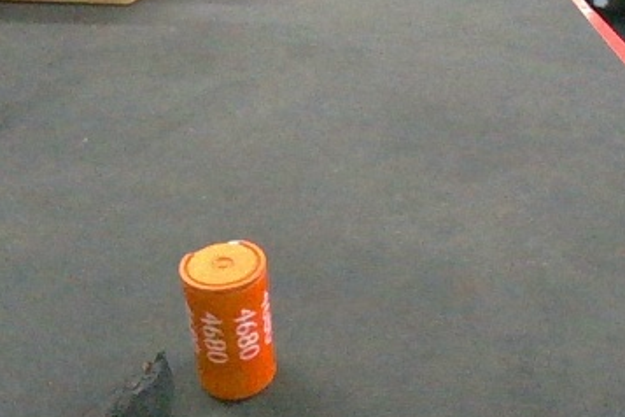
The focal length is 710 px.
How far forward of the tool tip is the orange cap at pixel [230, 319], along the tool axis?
215 millimeters.
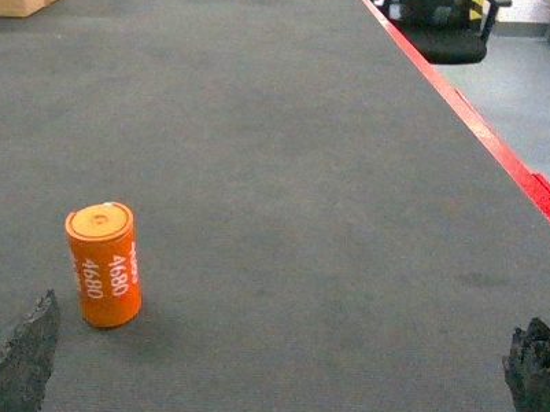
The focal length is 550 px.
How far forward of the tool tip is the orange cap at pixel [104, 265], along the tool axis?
215 millimeters.
